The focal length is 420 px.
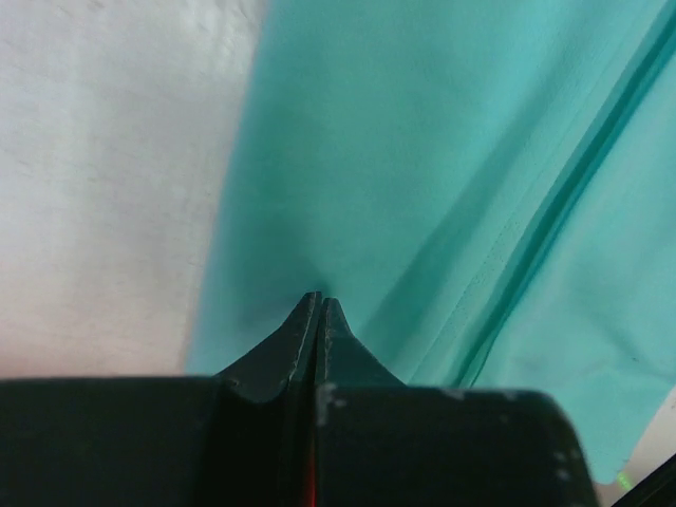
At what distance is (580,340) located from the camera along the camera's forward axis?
181 millimetres

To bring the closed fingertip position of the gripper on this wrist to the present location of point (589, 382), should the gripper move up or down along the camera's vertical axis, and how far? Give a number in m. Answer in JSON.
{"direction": "down", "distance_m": 0.042}

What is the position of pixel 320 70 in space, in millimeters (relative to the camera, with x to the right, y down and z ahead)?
(-5, -56, 122)

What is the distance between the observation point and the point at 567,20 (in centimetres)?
12.1

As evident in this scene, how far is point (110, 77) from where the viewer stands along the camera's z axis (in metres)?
0.12

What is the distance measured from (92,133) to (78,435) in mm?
121

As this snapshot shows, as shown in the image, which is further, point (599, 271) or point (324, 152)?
point (599, 271)

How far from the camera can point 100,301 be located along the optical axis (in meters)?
0.16

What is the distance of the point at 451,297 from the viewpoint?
167 millimetres

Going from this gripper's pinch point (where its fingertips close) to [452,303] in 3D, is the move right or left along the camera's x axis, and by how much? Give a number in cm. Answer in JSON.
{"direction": "right", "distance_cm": 5.2}

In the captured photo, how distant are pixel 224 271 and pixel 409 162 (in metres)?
0.08

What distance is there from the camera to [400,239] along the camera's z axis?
15.2 centimetres

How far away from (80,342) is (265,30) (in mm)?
137

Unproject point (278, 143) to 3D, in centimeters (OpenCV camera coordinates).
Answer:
(-1.8, -3.7, 13.2)

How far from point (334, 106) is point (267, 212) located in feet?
0.14

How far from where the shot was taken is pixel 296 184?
139 millimetres

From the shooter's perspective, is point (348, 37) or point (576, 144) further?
point (576, 144)

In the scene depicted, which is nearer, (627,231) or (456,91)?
(456,91)

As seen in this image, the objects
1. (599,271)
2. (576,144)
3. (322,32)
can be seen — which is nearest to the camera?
(322,32)

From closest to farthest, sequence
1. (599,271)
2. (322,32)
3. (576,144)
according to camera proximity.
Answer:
(322,32)
(576,144)
(599,271)

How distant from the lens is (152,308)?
160 millimetres

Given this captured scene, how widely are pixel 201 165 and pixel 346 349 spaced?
3.10 inches

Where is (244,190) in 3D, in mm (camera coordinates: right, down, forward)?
(-31, -23, 139)

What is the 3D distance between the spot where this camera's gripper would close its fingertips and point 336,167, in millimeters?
49

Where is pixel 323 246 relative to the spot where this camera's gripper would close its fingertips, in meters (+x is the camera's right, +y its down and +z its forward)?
(0.001, -0.021, 0.002)

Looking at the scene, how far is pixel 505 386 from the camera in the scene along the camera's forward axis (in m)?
0.19

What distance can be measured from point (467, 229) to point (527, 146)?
0.03 m
